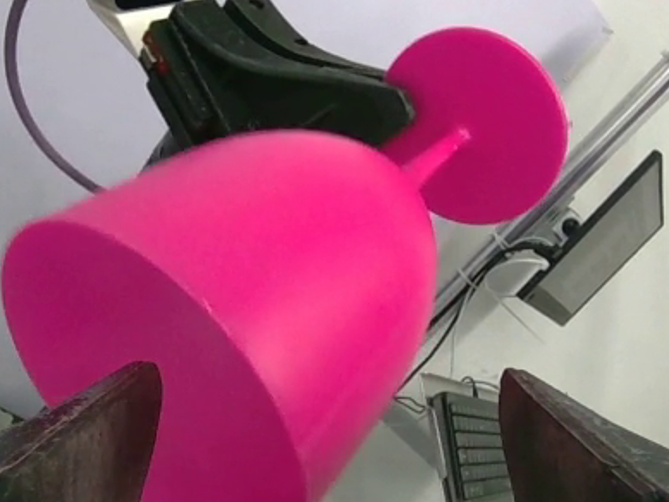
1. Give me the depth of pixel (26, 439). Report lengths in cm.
around 9.5 centimetres
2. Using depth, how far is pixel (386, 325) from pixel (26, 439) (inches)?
around 3.0 inches
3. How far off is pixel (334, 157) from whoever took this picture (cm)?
around 16.4 centimetres
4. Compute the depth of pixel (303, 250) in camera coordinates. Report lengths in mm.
around 133 millimetres
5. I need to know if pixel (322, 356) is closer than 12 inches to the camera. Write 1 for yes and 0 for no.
1
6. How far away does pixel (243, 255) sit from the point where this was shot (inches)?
around 4.9 inches
